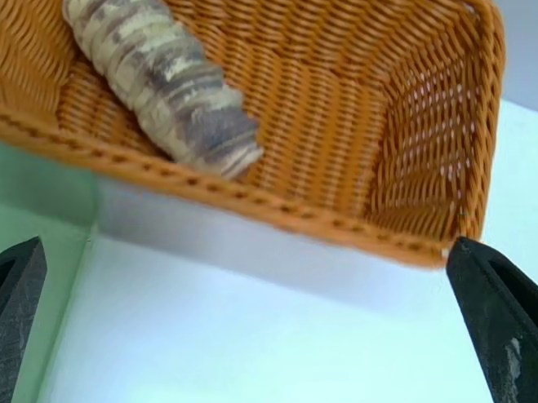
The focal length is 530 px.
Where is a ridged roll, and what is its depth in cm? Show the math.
Pixel: (171, 79)
Endpoints: (123, 105), (200, 45)
Size in pixels = √((200 - 123)² + (105 - 45)²) = 98 px
Physical size ≈ 6.0 cm
Depth = focal length · physical size / size in pixels = 530 · 6.0 / 98 = 32.4 cm
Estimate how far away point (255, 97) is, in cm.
37.4
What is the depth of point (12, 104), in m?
0.293
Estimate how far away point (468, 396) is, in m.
0.368
